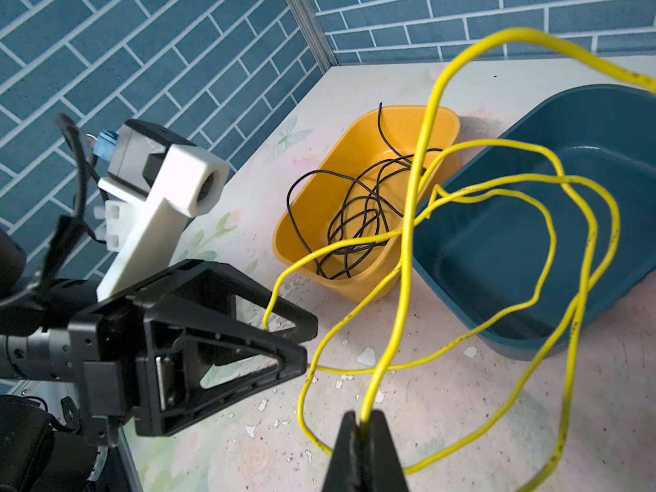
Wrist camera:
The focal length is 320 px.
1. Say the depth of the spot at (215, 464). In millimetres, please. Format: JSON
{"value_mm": 345}
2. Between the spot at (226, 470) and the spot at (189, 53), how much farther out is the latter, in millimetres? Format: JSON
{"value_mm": 292}
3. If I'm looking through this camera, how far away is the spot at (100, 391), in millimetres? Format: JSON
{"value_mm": 159}
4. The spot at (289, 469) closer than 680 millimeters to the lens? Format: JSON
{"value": true}
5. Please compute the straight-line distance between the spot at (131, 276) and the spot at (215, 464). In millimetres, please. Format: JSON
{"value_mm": 253}
